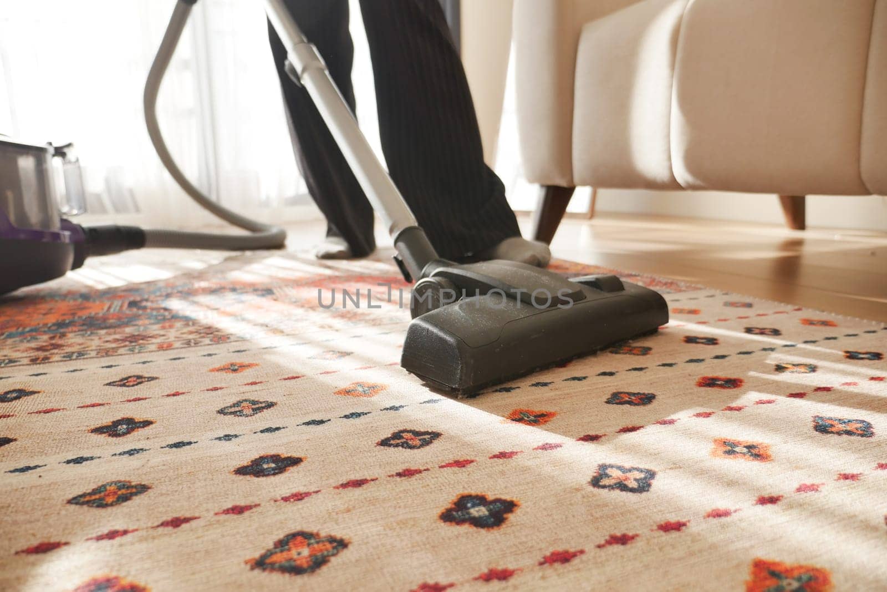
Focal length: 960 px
Input: Tell me the distance from the camera to the vacuum cleaner nozzle brush. Measure in m. Reply in plain English.
Output: Its depth is about 0.91 m.
Input: Which of these is closer to the viewer: the wooden sofa leg seen at (550, 211) or pixel (825, 132)? Reply in plain English.
Output: Should be pixel (825, 132).
Input: Which of the two, pixel (641, 107) or pixel (787, 88), is further from the camera? Reply in plain English.
Output: Farther: pixel (641, 107)
Input: Checking: how far is pixel (607, 136) from my camera right now in m? Reply in plain English.
Output: 1.62 m, roughly.
Input: Distance of pixel (825, 132) relative to the vacuum cleaner nozzle brush seen at (523, 325) in m? Reply in plain English.
Output: Roughly 0.59 m in a straight line.
